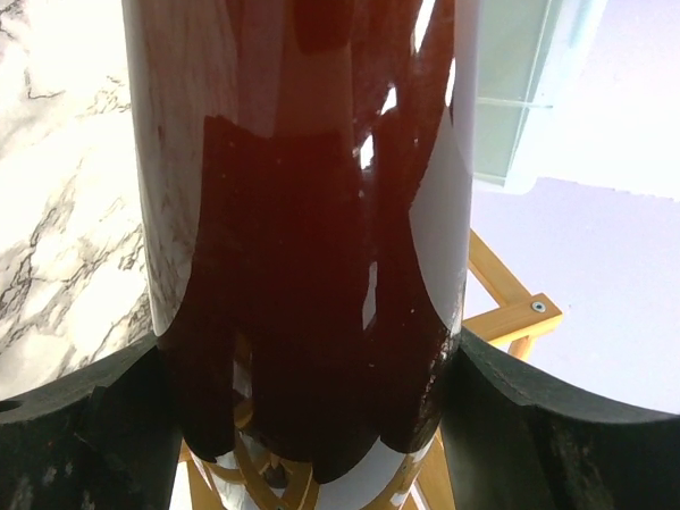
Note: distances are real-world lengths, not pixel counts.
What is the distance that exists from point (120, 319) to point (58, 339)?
0.041m

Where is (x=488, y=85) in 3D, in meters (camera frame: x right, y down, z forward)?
(0.100, -0.114, 0.301)

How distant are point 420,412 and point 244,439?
38 mm

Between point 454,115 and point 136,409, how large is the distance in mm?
86

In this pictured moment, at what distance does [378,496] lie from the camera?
0.336 feet

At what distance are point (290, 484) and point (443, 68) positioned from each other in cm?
8.6

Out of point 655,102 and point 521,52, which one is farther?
point 655,102

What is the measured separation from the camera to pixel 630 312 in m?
0.563

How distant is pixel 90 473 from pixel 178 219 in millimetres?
48

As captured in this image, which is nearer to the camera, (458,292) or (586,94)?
(458,292)

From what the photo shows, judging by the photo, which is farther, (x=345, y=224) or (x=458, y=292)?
(x=458, y=292)

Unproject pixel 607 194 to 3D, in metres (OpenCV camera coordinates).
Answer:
(0.392, -0.088, 0.651)

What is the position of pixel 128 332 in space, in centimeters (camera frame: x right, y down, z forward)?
(-13.5, 4.9, 28.0)

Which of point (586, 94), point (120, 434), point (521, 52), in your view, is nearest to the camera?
point (120, 434)

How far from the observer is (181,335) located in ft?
0.277

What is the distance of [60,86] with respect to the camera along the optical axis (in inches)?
7.85

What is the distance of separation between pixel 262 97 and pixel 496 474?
0.257 feet

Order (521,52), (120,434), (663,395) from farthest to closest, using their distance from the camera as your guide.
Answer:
(663,395), (521,52), (120,434)

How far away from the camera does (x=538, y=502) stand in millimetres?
67

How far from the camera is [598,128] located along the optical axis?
1.918 ft

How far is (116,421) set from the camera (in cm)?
8.5

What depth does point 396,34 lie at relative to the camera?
6.2cm

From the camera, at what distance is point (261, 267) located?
7.1cm
